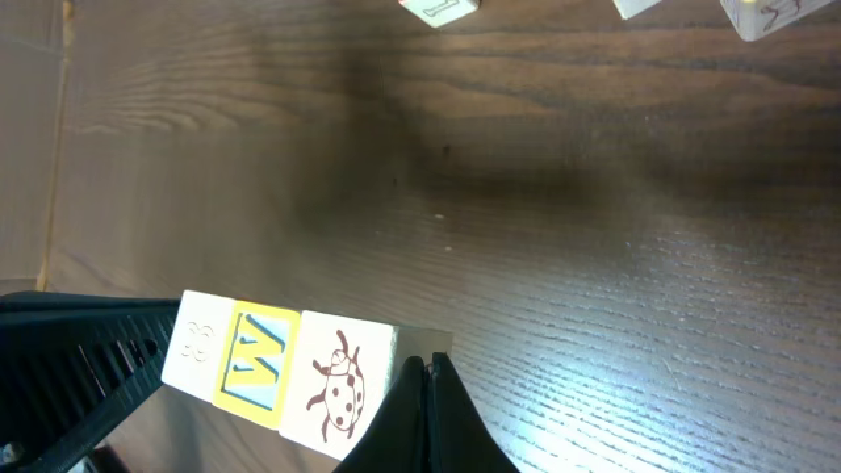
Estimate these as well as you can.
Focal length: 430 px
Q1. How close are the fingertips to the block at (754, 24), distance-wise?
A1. 157 mm

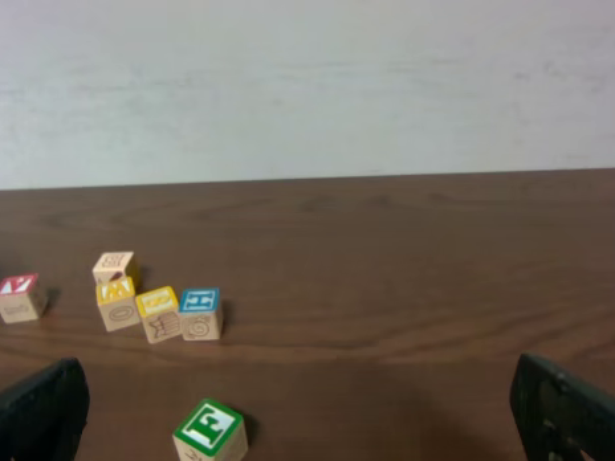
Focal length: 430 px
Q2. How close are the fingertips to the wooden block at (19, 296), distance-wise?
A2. 355 mm

